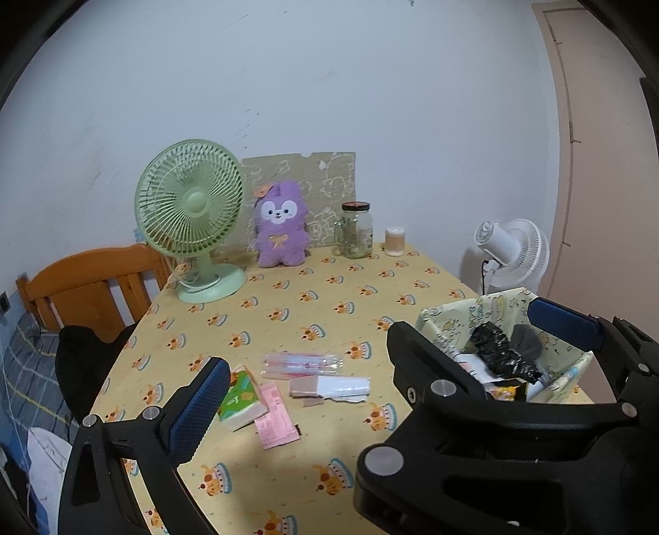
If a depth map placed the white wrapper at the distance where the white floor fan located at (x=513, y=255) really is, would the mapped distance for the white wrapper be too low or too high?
too high
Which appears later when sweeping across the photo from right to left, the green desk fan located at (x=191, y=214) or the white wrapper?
the green desk fan
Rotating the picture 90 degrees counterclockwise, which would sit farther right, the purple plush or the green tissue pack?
the green tissue pack
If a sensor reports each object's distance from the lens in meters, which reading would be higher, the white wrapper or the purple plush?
the purple plush
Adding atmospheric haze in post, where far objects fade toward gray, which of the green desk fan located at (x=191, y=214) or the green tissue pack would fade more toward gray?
the green desk fan
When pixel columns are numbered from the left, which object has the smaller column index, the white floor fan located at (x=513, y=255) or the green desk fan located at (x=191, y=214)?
the green desk fan
